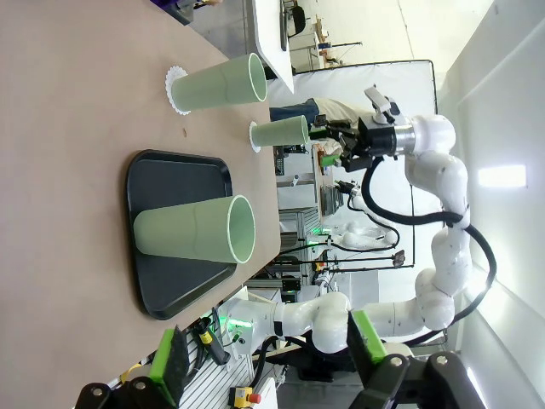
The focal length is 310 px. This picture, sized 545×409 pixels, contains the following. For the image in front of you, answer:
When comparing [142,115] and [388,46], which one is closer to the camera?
[142,115]

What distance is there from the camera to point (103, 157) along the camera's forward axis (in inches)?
14.09

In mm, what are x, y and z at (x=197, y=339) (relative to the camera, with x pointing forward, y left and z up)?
(780, 191, -351)

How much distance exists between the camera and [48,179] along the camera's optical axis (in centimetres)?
27.3

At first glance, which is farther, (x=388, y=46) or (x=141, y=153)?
(x=388, y=46)

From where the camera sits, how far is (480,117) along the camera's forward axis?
2798 millimetres

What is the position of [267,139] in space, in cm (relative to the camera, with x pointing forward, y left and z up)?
(93.5, 0.1, 22.1)

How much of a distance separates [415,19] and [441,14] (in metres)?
0.395

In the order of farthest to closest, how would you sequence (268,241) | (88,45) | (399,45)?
(399,45)
(268,241)
(88,45)

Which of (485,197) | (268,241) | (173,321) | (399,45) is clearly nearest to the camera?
(173,321)

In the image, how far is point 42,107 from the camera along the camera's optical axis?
0.257 m

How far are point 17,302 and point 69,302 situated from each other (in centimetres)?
7.3

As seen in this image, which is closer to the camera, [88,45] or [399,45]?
[88,45]

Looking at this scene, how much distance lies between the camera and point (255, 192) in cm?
98.1

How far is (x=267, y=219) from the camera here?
1096mm

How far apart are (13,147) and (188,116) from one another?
1.307ft

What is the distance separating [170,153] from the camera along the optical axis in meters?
0.489

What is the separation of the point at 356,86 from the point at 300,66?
92.6 cm

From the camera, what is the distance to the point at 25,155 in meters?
0.240

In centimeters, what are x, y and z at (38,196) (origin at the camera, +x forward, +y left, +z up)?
(25.9, 23.9, 1.5)

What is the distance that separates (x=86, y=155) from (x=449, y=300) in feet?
2.800

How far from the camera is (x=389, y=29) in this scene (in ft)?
10.838

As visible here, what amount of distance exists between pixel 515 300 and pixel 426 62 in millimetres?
2695
